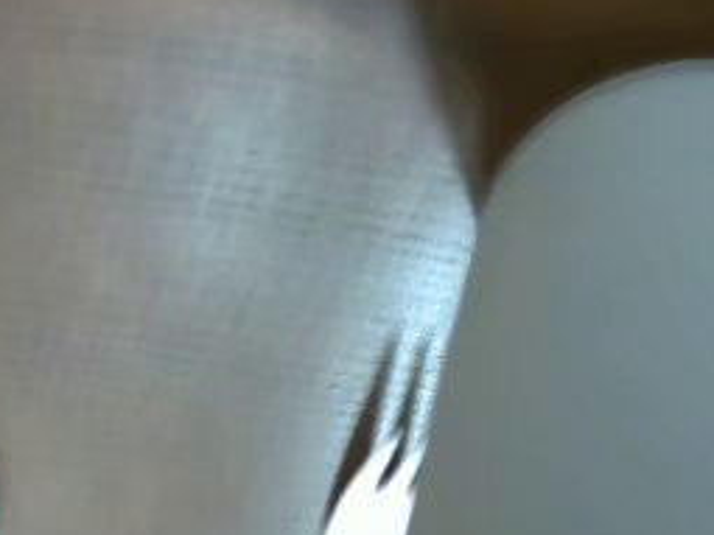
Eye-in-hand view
the point at (329,107) observed depth ... 5.1 in
the point at (155,452) distance from viewpoint ... 6.7 in
the point at (121,385) minus the point at (390,200) depth ... 0.9 in
the point at (116,130) z-depth ... 5.3 in
estimated depth of the point at (289,331) ... 6.0 in
distance camera to the point at (46,149) ... 5.4 in
